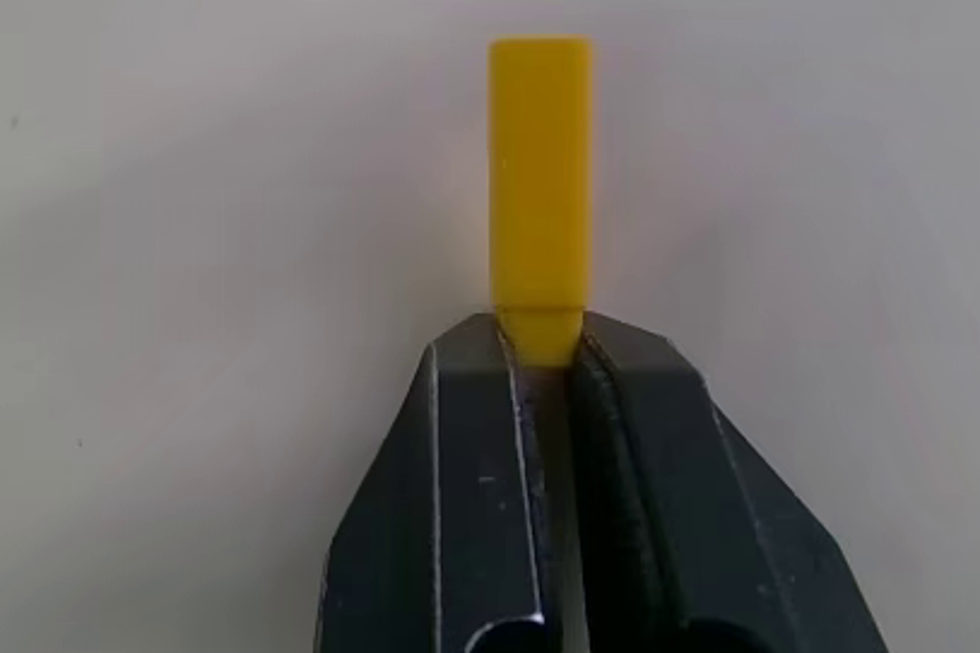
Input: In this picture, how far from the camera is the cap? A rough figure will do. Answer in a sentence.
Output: The range from the camera to the cap is 90 mm.
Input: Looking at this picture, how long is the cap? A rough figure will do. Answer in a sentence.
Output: The overall length of the cap works out to 31 mm.
